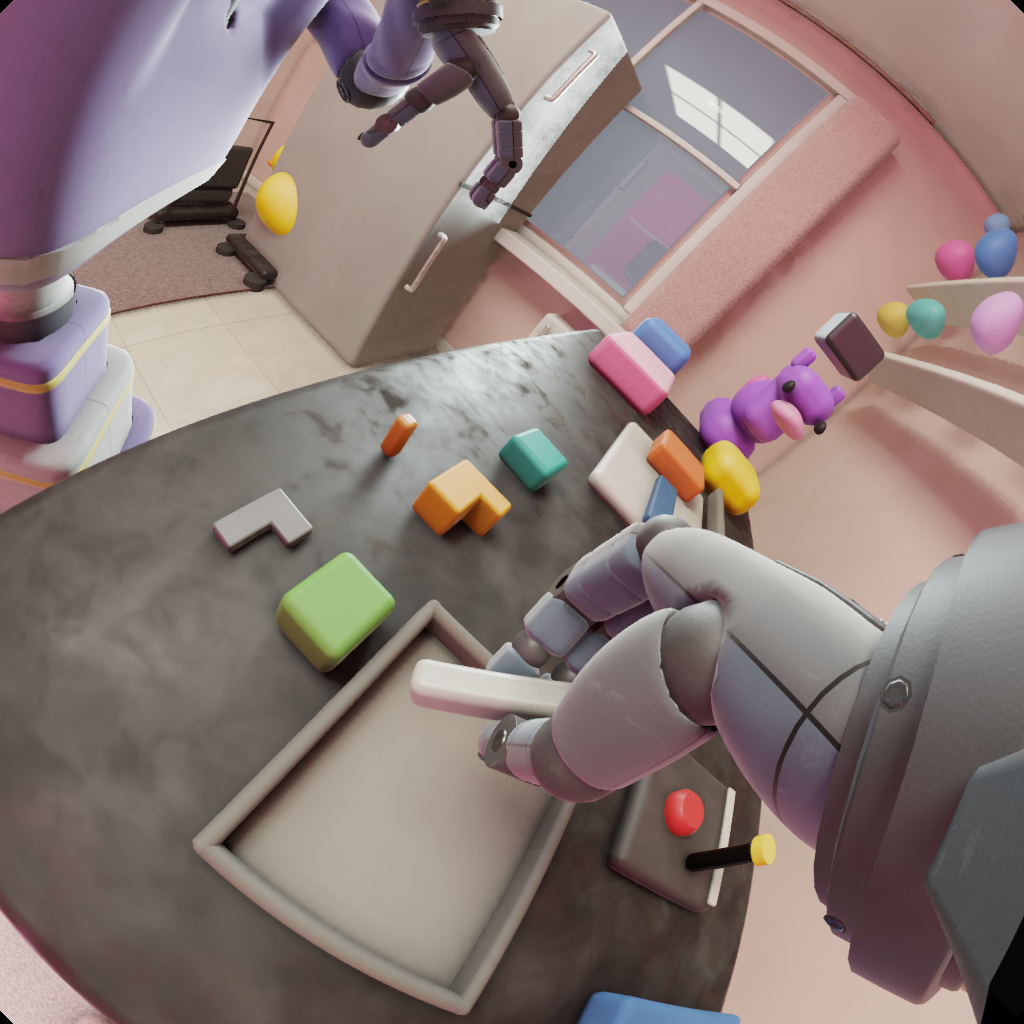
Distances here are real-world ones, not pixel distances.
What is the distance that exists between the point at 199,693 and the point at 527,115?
1.705 metres

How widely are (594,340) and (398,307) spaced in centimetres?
104.4

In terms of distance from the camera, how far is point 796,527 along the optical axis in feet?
4.087

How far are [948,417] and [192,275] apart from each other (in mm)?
2793

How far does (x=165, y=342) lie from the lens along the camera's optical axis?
1.146 meters

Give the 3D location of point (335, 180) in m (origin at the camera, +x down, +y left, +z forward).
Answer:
(-1.399, 0.745, 1.334)

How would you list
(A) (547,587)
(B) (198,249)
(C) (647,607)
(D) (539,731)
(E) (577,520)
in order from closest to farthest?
(D) (539,731) → (C) (647,607) → (A) (547,587) → (E) (577,520) → (B) (198,249)

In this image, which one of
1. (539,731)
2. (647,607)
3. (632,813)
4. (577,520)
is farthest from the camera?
(577,520)

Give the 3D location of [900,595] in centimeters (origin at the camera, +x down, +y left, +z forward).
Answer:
(18.1, -84.3, 65.4)

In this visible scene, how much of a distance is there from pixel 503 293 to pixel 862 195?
184.4 cm

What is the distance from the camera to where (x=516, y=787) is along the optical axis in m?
0.209

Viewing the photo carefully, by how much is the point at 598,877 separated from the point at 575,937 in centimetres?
4.4

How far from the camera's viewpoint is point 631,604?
0.409 feet

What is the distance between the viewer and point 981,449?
61.2 centimetres

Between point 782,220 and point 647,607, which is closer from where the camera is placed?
point 647,607

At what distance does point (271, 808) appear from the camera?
13.2cm

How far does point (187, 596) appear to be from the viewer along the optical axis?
0.165 m

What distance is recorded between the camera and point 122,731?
0.362 feet

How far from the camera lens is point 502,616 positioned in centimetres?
28.6

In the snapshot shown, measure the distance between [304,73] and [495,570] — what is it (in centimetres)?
379.9

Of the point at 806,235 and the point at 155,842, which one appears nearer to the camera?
the point at 155,842

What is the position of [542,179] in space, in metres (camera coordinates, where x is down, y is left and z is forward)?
(-1.443, -0.132, 1.481)

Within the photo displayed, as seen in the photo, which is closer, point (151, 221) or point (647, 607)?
point (647, 607)
